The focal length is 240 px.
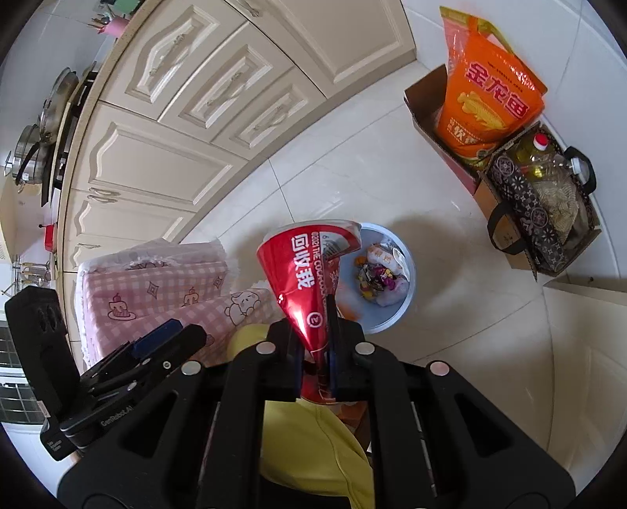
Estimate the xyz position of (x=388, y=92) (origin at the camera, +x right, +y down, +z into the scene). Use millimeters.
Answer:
(276, -563, 765)

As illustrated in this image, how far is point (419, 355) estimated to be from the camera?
656 mm

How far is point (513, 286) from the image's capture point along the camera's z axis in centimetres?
53.4

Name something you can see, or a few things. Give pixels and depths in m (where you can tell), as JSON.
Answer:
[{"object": "bin", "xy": [392, 313]}, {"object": "red can", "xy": [310, 274], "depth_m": 0.084}]

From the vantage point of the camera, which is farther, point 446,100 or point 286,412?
point 446,100

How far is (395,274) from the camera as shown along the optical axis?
0.668 meters

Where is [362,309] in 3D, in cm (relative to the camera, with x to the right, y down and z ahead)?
(13.3, 19.7, 66.2)

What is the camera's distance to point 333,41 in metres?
0.552

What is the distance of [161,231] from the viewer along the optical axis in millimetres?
1101

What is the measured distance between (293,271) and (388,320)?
0.456 meters

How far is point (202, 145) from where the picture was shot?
75.1cm

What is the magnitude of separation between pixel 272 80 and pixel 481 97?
593 millimetres

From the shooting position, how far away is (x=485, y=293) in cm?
57.9

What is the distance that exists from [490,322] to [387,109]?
0.803m

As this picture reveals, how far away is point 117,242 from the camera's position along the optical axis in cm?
96.1

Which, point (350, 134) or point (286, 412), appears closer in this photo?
point (286, 412)

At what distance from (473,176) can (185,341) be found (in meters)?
0.597

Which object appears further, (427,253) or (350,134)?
(350,134)
